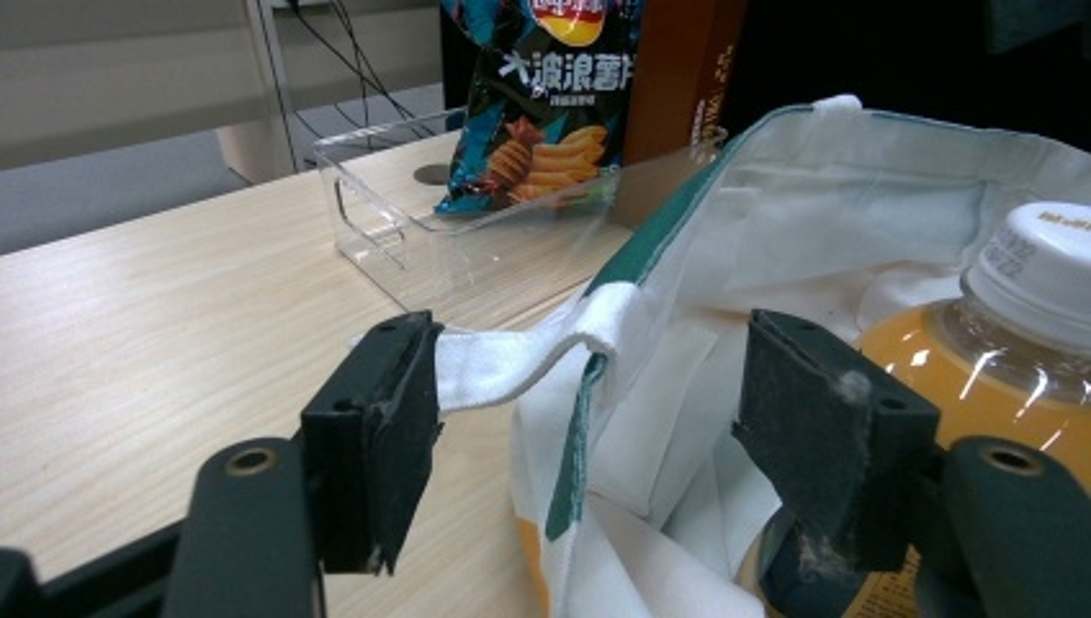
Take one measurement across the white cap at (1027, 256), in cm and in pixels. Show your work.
True size ≈ 2.6 cm
Edge pixels: (1027, 204), (1027, 330)
Apparent size = 330 - 204 = 126 px
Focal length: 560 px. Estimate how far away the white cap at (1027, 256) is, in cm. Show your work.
Depth = focal length × true size / apparent size = 560 × 2.6 / 126 = 11.6 cm
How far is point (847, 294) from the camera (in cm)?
29.9
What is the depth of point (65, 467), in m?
0.24
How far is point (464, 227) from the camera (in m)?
0.28
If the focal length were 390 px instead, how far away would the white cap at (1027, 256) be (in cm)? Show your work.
Depth = focal length × true size / apparent size = 390 × 2.6 / 126 = 8.0 cm
